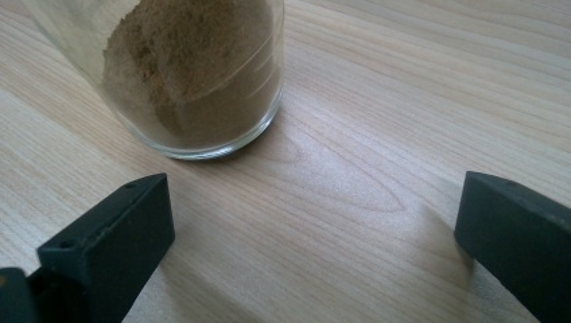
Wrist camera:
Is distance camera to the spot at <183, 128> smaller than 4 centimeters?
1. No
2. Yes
1. No
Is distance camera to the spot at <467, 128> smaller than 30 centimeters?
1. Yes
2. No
1. Yes
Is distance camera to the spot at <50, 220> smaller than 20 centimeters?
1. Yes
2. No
1. Yes
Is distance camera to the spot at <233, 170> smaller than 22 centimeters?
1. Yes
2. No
1. Yes
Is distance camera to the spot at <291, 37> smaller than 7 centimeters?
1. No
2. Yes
1. No
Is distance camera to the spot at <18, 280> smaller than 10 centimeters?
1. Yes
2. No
1. Yes
